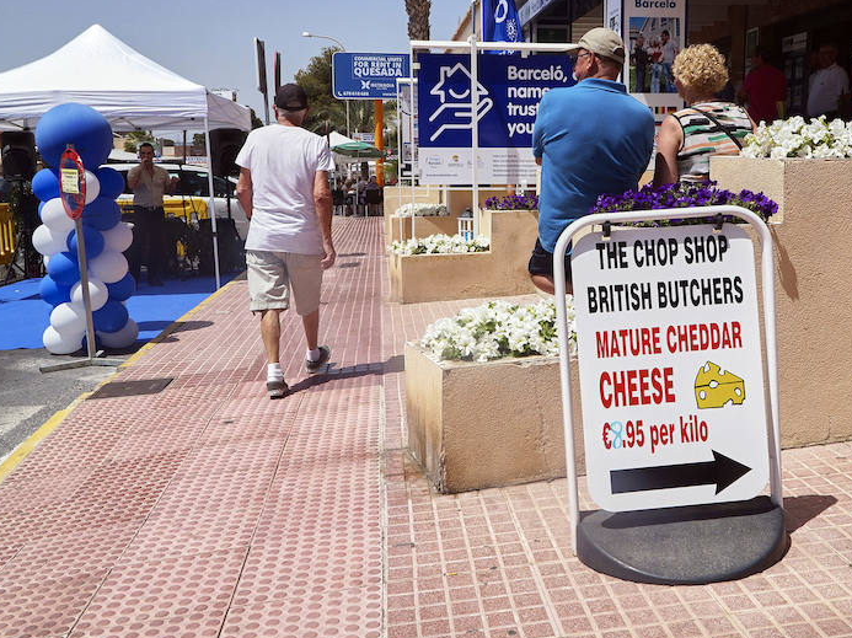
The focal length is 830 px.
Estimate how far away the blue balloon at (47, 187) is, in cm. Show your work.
Opposite edges: (44, 167), (44, 202)
Physical size ≈ 29.9 cm
Size in the image = 202 - 167 = 35 px
Distance from the camera = focal length × physical size / size in the image = 830 × 29.9 / 35 = 709.1 cm
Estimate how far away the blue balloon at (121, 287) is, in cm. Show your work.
Opposite edges: (104, 283), (135, 283)
Physical size ≈ 27.3 cm
Size in the image = 135 - 104 = 31 px
Distance from the camera = focal length × physical size / size in the image = 830 × 27.3 / 31 = 730.9 cm
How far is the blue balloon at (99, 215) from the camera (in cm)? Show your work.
Opposite edges: (82, 215), (121, 215)
Physical size ≈ 35.1 cm
Size in the image = 121 - 82 = 39 px
Distance from the camera = focal length × physical size / size in the image = 830 × 35.1 / 39 = 747.0 cm
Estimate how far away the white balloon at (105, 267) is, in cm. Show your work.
Opposite edges: (88, 267), (128, 267)
Physical size ≈ 34.4 cm
Size in the image = 128 - 88 = 40 px
Distance from the camera = focal length × physical size / size in the image = 830 × 34.4 / 40 = 713.8 cm
